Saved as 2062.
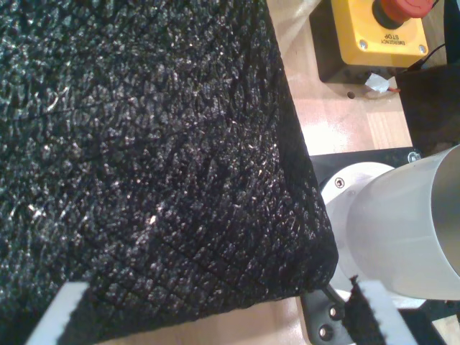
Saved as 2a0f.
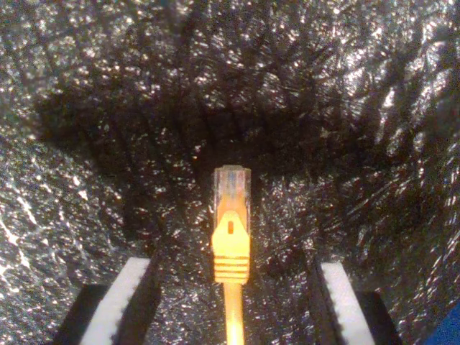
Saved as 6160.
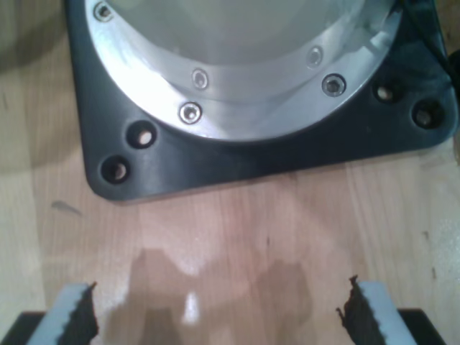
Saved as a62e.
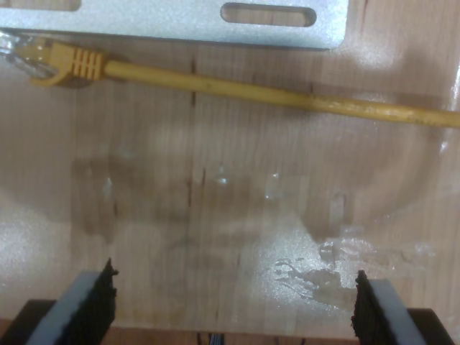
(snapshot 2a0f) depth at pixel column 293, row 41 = 5.1 inches
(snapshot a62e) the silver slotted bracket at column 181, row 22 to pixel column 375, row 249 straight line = 4.4 inches
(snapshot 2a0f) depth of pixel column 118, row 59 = 4.9 inches
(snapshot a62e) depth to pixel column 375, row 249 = 6.8 inches
